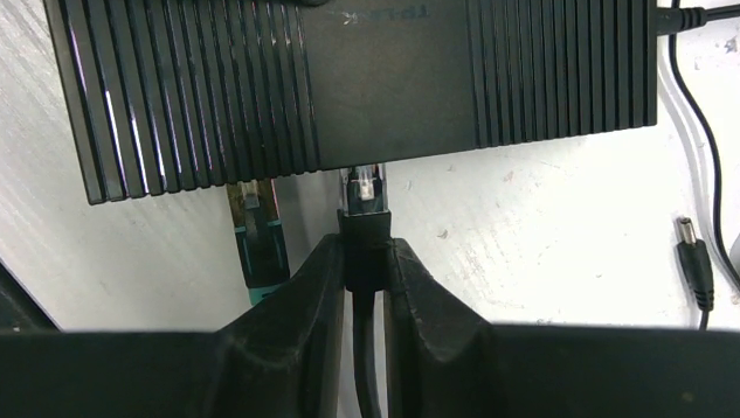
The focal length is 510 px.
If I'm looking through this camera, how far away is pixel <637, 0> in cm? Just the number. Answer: 11.8
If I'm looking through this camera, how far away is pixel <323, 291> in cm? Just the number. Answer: 10.0
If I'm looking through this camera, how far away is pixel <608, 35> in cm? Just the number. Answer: 11.9
